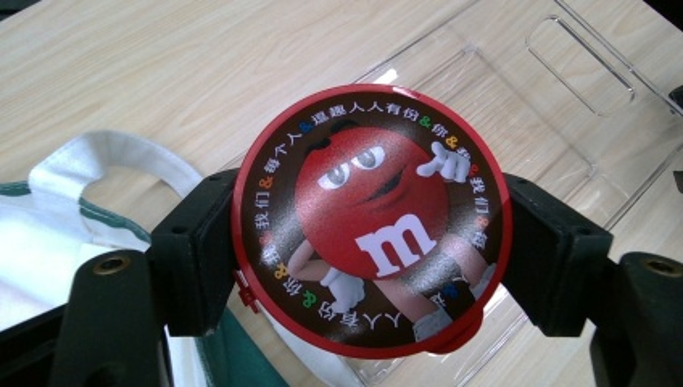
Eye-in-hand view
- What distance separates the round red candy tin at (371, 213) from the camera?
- 68 millimetres.
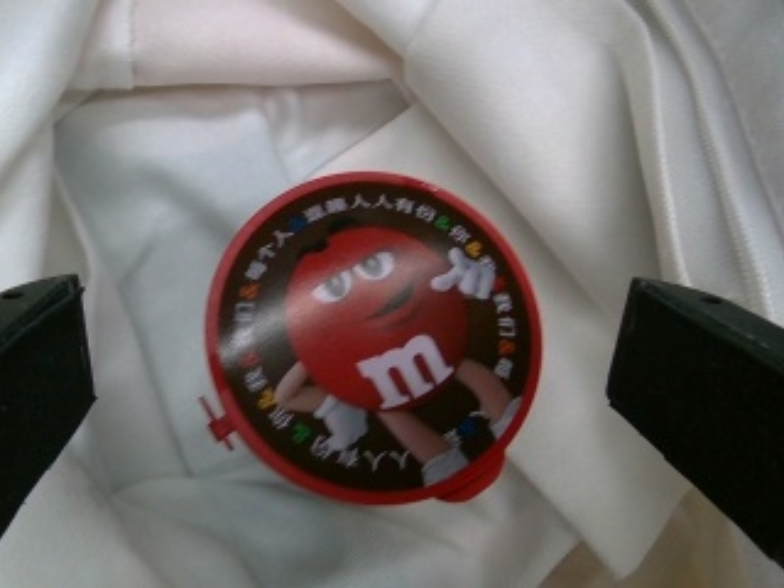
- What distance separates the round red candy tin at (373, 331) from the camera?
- 98 millimetres.
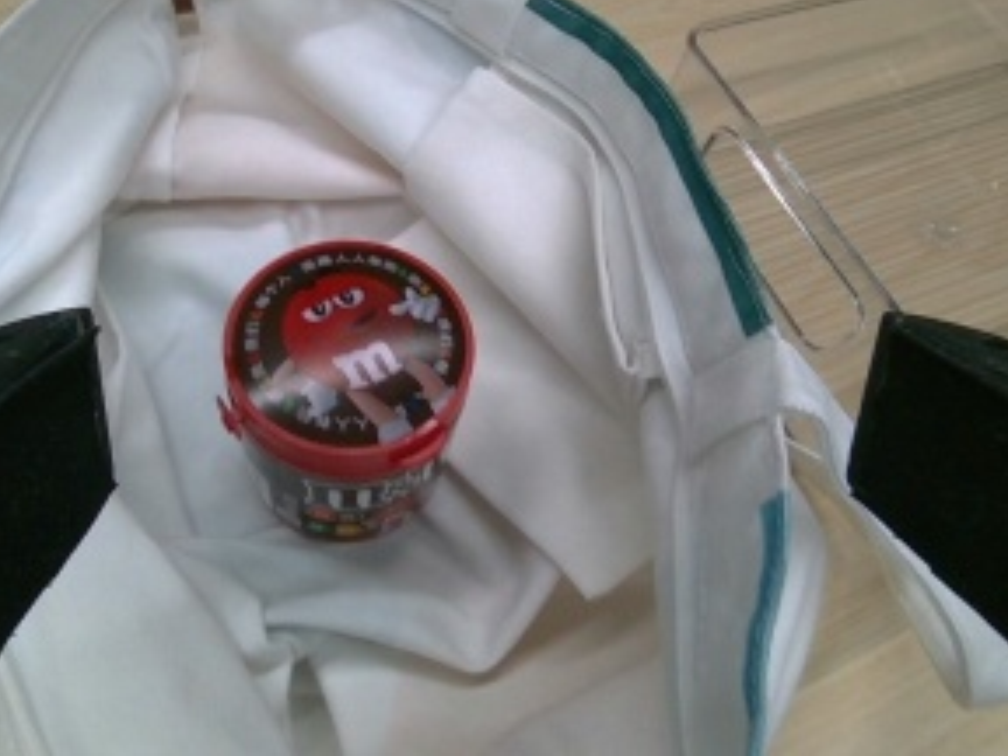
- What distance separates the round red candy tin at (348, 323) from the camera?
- 194 millimetres.
